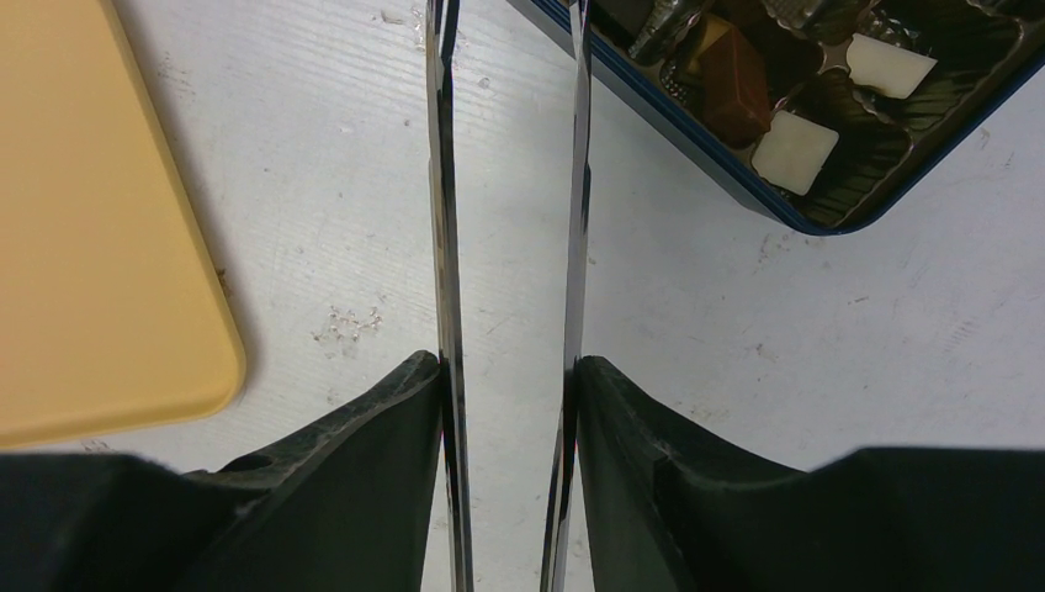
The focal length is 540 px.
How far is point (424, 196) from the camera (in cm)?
24.8
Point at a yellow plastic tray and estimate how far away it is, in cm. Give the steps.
Location: (121, 348)
Opposite edges: (122, 31), (122, 428)
Size in the image = 428 − 31 = 397 px
Real size ≈ 20.2 cm
Depth = focal length × real size / size in the image = 540 × 20.2 / 397 = 27.5 cm
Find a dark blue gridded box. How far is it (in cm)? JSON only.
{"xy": [981, 36], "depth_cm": 17.7}
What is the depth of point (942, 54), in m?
0.191
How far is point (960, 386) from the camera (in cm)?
25.8
